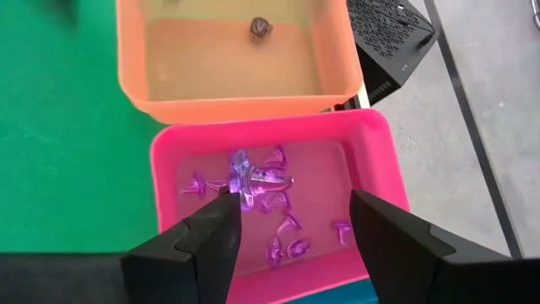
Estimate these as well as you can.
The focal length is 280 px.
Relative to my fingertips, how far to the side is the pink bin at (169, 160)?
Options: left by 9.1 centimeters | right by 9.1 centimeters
left by 9.1 centimeters
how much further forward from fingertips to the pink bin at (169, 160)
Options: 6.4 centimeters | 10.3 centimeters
10.3 centimeters
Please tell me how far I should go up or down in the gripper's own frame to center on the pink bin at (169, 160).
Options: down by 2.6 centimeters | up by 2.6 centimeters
down by 2.6 centimeters
